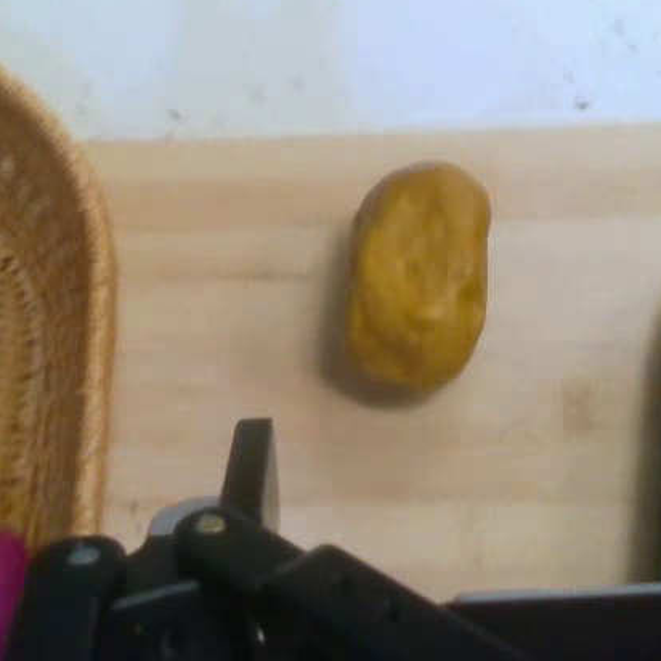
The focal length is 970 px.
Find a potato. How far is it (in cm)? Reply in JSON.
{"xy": [419, 278], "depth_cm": 38.1}
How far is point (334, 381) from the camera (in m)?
0.420
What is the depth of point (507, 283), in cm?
43.4
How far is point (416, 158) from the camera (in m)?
0.456
